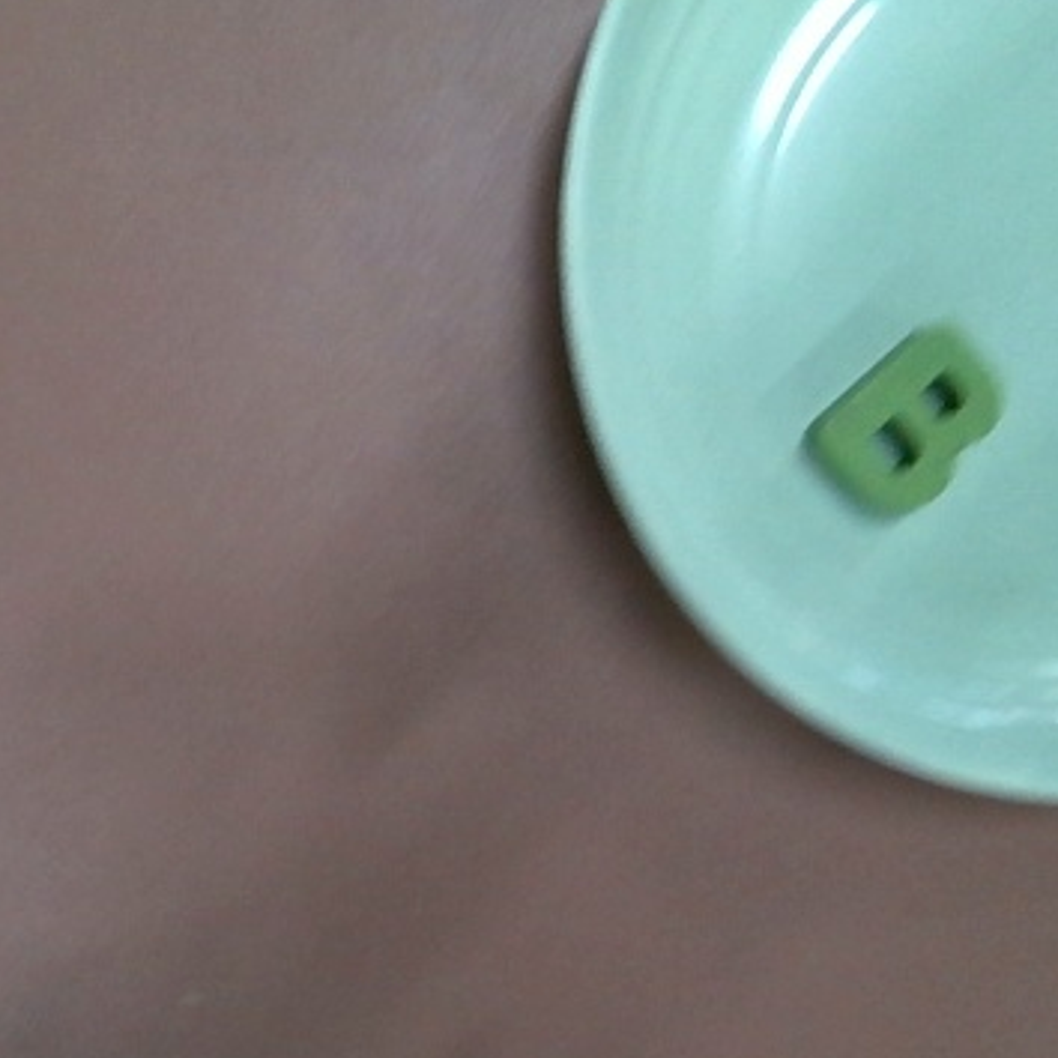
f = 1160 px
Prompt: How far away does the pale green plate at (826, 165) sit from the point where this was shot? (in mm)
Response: Around 210 mm

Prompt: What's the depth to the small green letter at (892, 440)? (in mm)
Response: Around 215 mm

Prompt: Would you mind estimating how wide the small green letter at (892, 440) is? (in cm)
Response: Around 3.2 cm

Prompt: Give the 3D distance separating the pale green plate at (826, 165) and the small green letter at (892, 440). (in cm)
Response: Around 5.2 cm

